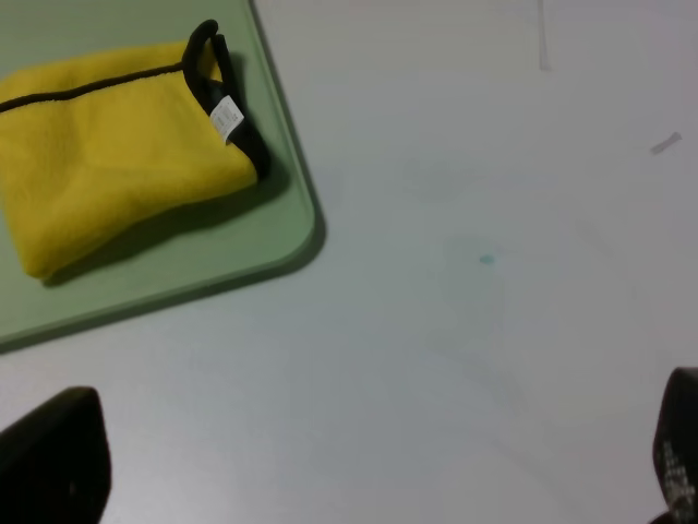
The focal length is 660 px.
Query: Compute the depth of pixel (504, 408) in camera coordinates.
Result: I'd say 14.9 inches.
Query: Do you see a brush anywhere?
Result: No
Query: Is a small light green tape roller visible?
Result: No
Query: distance camera the tray at (263, 236)
Result: About 17.4 inches.
